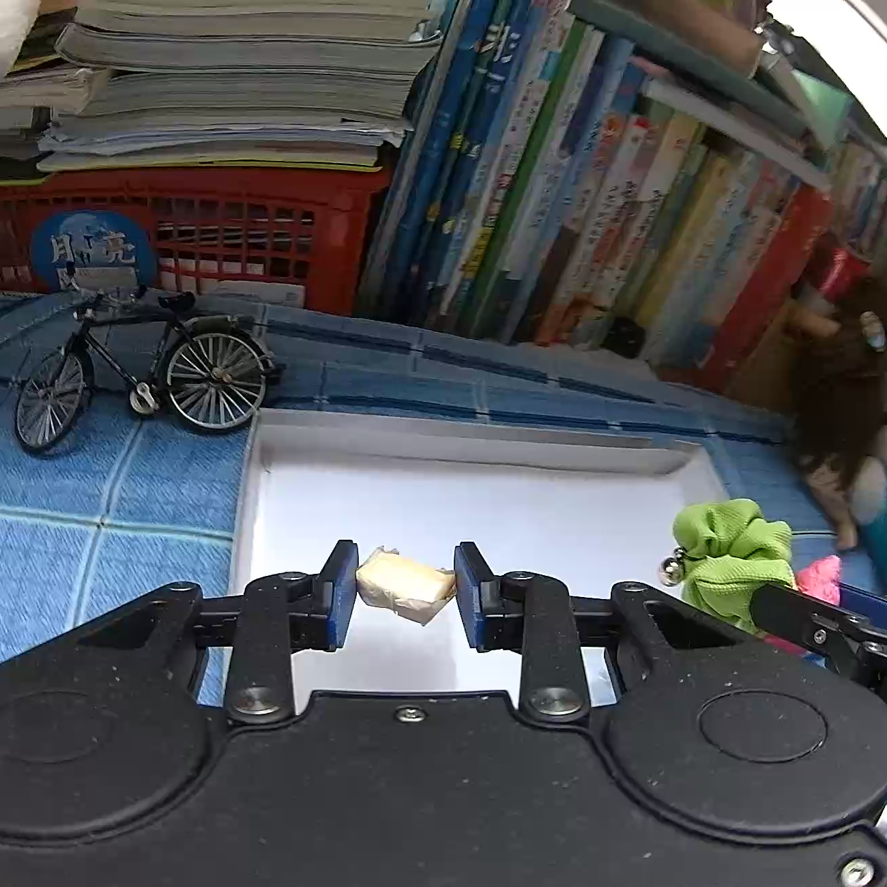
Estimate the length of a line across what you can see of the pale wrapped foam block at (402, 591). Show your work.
Physical span ≈ 1.7 cm
Opposite edges: (395, 613), (413, 559)
Span in pixels = √((413 - 395)² + (613 - 559)²) = 57 px
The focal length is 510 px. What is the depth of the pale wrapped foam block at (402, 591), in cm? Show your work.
Depth = focal length · physical span / span in pixels = 510 · 1.7 / 57 = 15.2 cm
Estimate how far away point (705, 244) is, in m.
0.365
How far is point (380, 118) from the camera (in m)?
0.236
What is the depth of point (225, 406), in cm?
29.3
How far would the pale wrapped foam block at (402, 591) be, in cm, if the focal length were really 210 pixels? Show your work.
Depth = focal length · physical span / span in pixels = 210 · 1.7 / 57 = 6.3 cm
